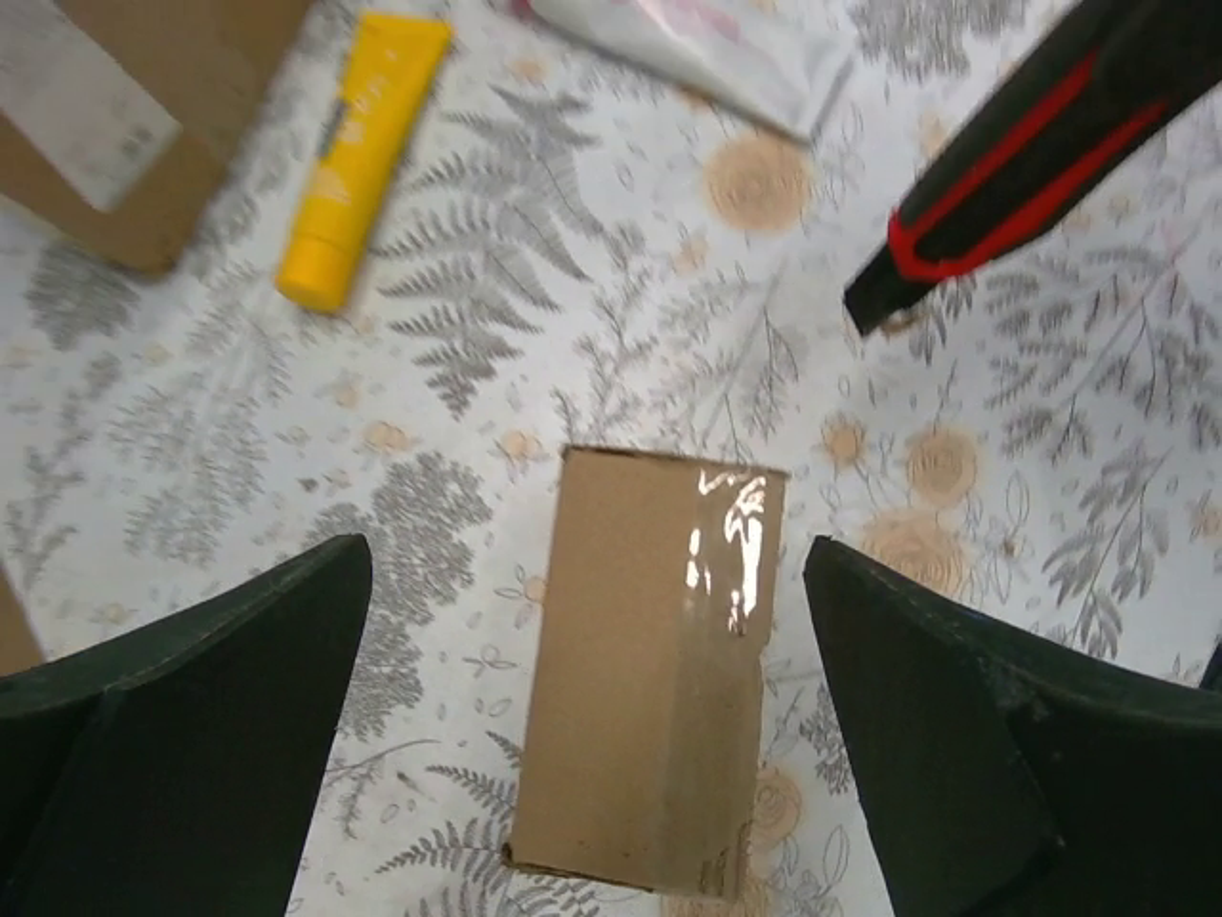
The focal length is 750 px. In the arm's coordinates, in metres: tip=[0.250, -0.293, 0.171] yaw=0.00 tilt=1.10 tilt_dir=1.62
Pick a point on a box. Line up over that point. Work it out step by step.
Box: at (642, 726)
Going straight down, the gripper lands at: (608, 574)
Gap right in the image ≈ 0.009 m
Gap up in the image ≈ -0.038 m
Image right, in the arm's axes = (cos(yaw), sin(yaw)) = (cos(0.00), sin(0.00)) = (1.000, 0.000)
Image up, in the arm's axes = (-sin(yaw), cos(yaw)) = (0.000, 1.000)
Move = gap right * image right + gap up * image up = 0.009 * (1.000, 0.000) + (-0.038) * (0.000, 1.000) = (0.009, -0.038) m
Target = tip + move = (0.250, -0.293) + (0.009, -0.038) = (0.259, -0.331) m
Distance to move = sqrt(0.009^2 + (-0.038)^2) = 0.039 m
Lined up before the move (within 0.02 m)? 0.039 >= 0.02, so no
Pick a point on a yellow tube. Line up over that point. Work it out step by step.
Yellow tube: at (396, 56)
Going straight down, the gripper lands at: (608, 574)
Gap right in the image ≈ -0.104 m
Gap up in the image ≈ 0.240 m
Image right, in the arm's axes = (cos(yaw), sin(yaw)) = (cos(0.00), sin(0.00)) = (1.000, 0.000)
Image up, in the arm's axes = (-sin(yaw), cos(yaw)) = (0.000, 1.000)
Move = gap right * image right + gap up * image up = -0.104 * (1.000, 0.000) + 0.240 * (0.000, 1.000) = (-0.104, 0.240) m
Target = tip + move = (0.250, -0.293) + (-0.104, 0.240) = (0.146, -0.053) m
Distance to move = sqrt((-0.104)^2 + 0.240^2) = 0.262 m
Lined up before the move (within 0.02 m)? 0.262 >= 0.02, so no
